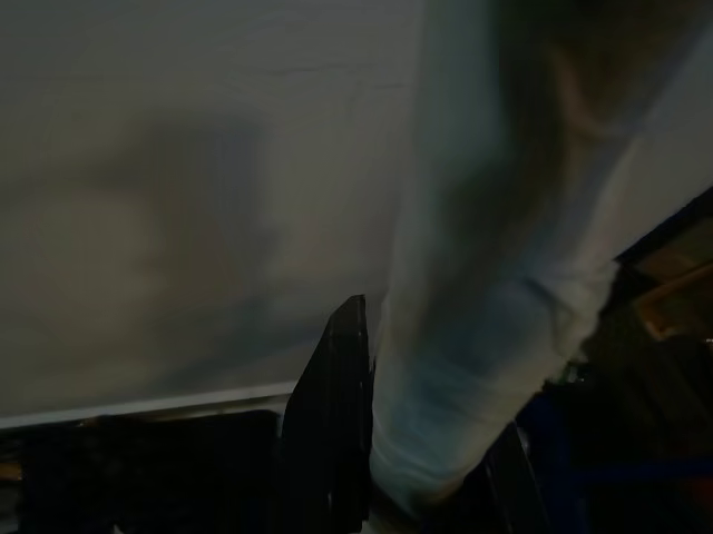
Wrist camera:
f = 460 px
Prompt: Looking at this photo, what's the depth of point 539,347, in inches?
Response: 2.6 inches

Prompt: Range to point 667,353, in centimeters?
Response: 98.1 centimeters

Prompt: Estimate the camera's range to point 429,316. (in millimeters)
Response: 66 millimeters

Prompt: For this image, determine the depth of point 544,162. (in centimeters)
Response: 5.3 centimeters

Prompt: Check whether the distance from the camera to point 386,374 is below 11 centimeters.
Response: yes

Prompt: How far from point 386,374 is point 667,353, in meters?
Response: 1.144 meters

